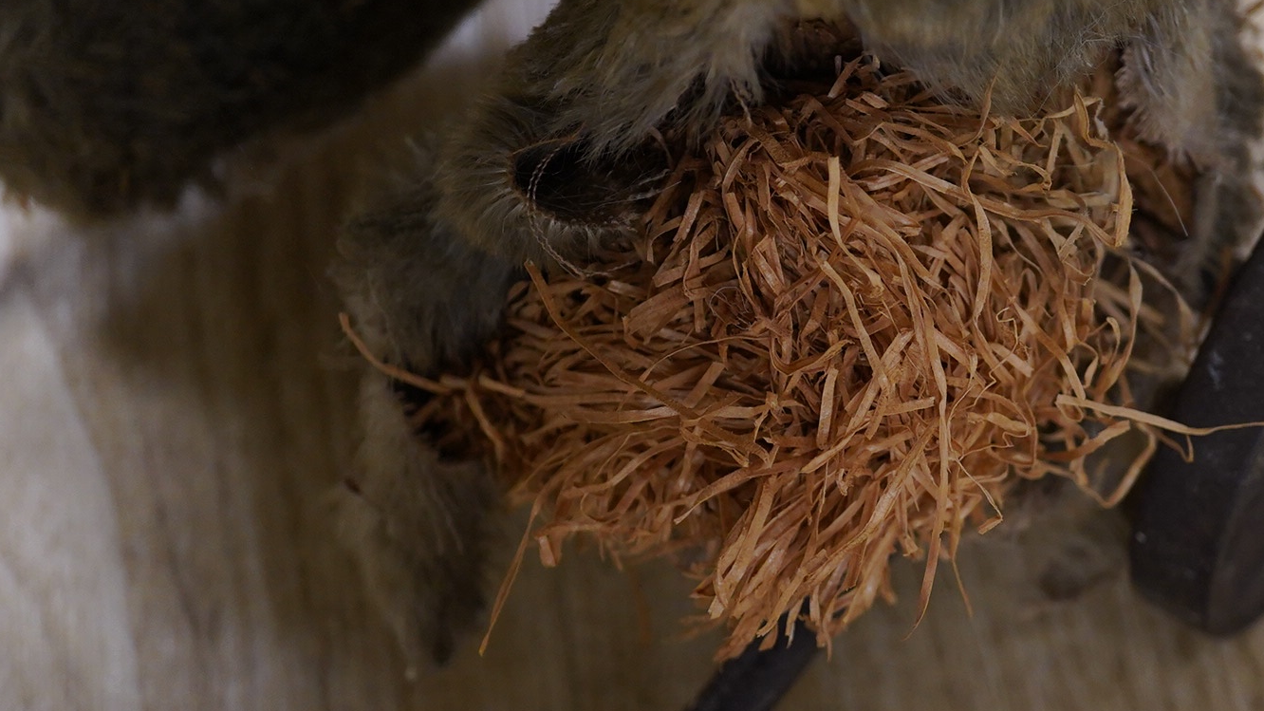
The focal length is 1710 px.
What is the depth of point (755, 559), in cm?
21.9
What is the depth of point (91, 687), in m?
0.291
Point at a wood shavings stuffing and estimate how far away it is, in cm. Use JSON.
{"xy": [832, 352], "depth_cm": 20.9}
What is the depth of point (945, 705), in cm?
29.2
